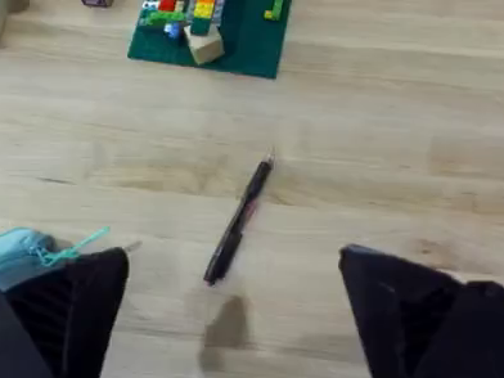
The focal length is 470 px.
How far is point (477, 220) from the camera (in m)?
0.43
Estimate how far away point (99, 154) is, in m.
0.47
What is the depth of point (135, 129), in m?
0.48
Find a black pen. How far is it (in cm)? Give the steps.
Location: (238, 221)
Edge pixels: (209, 285), (273, 154)
Apparent span = √((273 - 209)² + (285 - 154)²) = 146 px
Real span ≈ 14.3 cm
Depth = focal length · real span / apparent span = 470 · 14.3 / 146 = 46.0 cm
